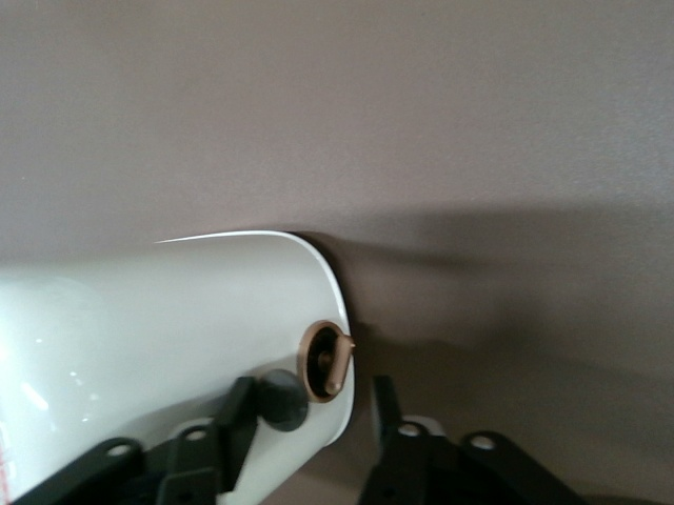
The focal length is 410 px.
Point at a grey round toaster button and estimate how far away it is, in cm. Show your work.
Location: (282, 400)
Opposite edges: (283, 369), (283, 431)
Apparent span = 431 - 369 = 62 px
Real span ≈ 2.4 cm
Distance = focal length × real span / apparent span = 410 × 2.4 / 62 = 15.9 cm
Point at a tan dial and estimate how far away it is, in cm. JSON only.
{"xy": [326, 359], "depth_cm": 19.6}
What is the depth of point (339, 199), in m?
0.24
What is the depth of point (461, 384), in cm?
21.1
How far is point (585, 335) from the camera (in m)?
0.18
